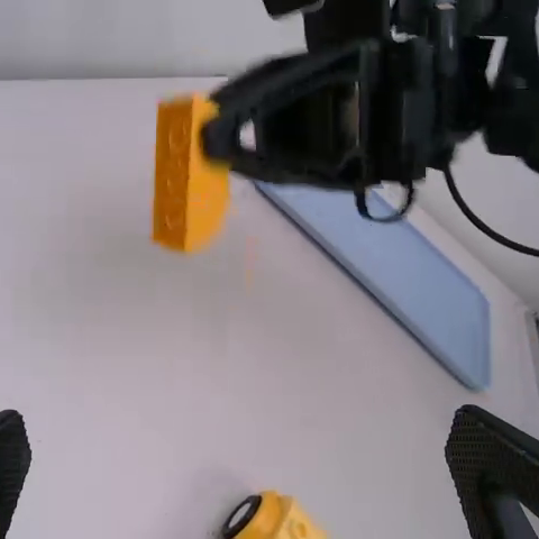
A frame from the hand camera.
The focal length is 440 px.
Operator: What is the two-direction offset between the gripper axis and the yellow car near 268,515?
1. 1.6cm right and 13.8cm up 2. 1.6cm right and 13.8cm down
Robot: 2. 1.6cm right and 13.8cm down
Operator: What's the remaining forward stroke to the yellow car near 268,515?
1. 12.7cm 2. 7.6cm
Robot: 2. 7.6cm
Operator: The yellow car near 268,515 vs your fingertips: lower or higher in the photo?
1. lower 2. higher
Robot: 1. lower
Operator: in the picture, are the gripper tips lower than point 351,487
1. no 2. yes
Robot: 1. no
